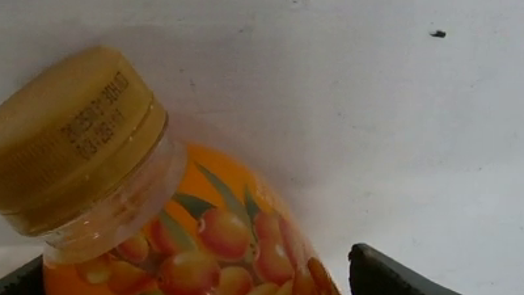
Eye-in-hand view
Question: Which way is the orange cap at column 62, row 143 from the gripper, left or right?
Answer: left

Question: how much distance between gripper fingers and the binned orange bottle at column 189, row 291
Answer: roughly 5.3 centimeters

